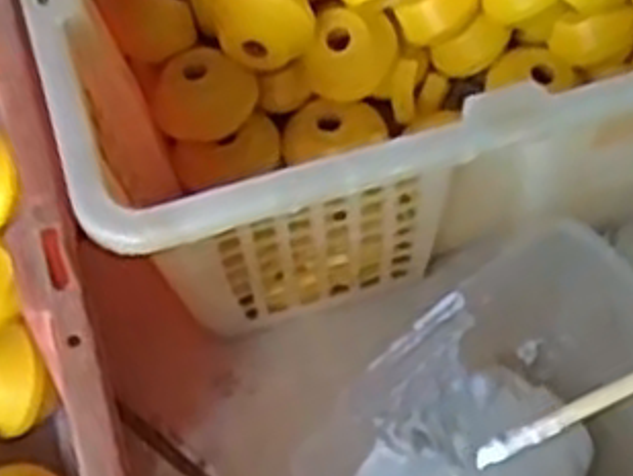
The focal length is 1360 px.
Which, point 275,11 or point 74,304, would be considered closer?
point 74,304

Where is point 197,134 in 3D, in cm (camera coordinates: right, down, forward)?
(-5.5, -4.8, 64.4)

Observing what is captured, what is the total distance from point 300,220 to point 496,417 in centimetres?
13.3

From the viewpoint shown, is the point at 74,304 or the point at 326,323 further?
the point at 326,323

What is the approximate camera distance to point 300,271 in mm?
608

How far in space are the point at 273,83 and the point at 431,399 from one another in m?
0.17

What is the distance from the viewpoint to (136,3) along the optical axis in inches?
24.88

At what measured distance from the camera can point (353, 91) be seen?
0.65 metres

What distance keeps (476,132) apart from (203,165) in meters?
0.20

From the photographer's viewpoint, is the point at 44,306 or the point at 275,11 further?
the point at 275,11

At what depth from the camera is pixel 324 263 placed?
60.5 centimetres

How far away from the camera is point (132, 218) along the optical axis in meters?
0.48

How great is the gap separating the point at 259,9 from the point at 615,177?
0.573ft

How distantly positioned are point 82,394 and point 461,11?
0.30 metres

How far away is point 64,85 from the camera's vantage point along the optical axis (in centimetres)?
50.8

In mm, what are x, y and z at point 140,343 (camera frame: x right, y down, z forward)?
(-79, 48, 623)

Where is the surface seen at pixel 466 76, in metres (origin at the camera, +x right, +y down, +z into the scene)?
(0.075, -0.081, 0.684)

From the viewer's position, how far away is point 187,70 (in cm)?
63.4

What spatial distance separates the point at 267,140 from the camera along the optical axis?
65.6 centimetres

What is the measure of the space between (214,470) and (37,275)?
178mm

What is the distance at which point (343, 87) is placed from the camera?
2.126ft
